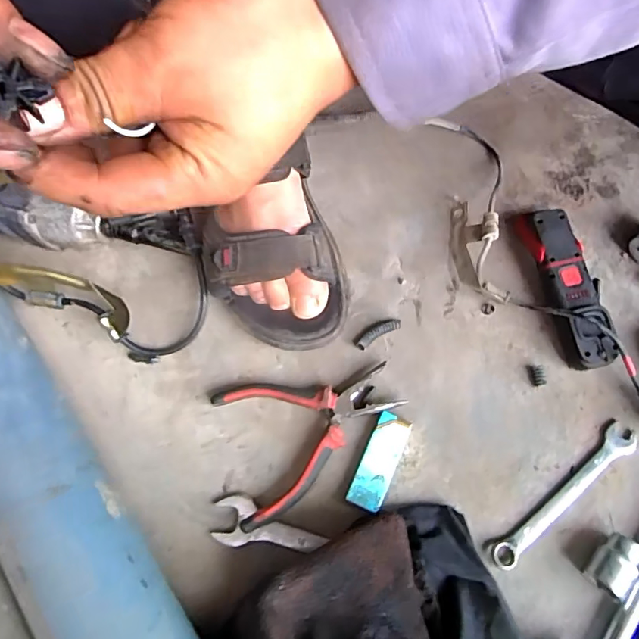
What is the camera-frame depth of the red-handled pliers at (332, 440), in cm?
38.9
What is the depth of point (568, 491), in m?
0.378
